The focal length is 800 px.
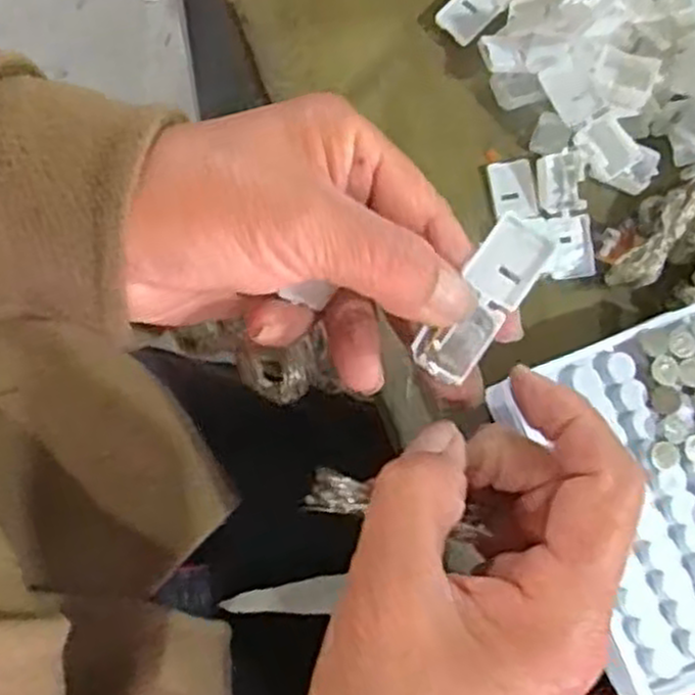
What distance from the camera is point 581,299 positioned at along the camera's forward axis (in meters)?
0.352

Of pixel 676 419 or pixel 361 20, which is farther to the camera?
pixel 361 20

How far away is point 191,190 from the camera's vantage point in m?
0.214

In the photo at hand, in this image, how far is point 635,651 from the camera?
30.1 centimetres

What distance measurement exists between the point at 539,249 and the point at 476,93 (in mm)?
147

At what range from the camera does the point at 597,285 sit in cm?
35.3

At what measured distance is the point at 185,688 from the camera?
364mm

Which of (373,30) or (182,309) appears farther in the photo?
(373,30)

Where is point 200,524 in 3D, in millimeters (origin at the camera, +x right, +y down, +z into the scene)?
(-73, 89, 401)

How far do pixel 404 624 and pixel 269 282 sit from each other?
3.87 inches

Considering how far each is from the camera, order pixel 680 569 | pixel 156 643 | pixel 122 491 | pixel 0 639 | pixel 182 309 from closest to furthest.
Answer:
pixel 0 639 < pixel 182 309 < pixel 680 569 < pixel 156 643 < pixel 122 491

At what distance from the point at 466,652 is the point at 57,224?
153 mm

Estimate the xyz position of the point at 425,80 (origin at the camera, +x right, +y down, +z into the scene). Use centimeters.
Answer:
(3.6, -12.2, 36.5)

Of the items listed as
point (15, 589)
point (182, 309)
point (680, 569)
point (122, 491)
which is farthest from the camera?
point (122, 491)

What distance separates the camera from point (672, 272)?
0.356 metres

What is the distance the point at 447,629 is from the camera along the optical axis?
0.203 metres

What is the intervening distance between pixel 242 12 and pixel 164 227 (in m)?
0.190

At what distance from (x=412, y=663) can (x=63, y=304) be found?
0.457ft

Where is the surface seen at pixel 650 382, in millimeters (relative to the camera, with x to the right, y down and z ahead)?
(117, 14, 313)

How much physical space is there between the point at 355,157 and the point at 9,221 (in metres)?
0.098

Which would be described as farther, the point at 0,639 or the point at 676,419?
the point at 676,419

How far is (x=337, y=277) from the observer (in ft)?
0.726

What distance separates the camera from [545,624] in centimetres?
19.8
